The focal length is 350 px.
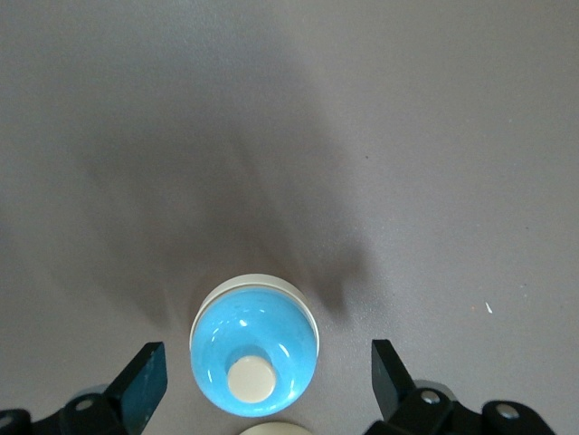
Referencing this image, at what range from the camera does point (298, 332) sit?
0.495 ft

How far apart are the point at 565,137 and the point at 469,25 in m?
0.076

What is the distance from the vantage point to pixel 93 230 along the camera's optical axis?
0.172 m

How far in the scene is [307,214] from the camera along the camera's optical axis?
0.176 m

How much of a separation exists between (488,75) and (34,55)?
220 mm

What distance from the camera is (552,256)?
0.600 feet

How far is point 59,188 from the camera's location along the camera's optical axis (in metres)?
0.170

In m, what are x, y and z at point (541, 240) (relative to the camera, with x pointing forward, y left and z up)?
(0.182, -0.131, -0.011)

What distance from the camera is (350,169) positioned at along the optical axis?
6.88 inches

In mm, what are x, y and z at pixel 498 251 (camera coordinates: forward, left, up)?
(182, -108, -17)

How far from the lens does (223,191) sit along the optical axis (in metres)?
0.173

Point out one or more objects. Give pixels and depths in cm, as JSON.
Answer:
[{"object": "blue bell", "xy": [254, 344], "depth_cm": 14.3}]

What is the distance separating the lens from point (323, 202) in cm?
17.6

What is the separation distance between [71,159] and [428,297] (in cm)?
19.2

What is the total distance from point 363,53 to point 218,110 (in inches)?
2.98
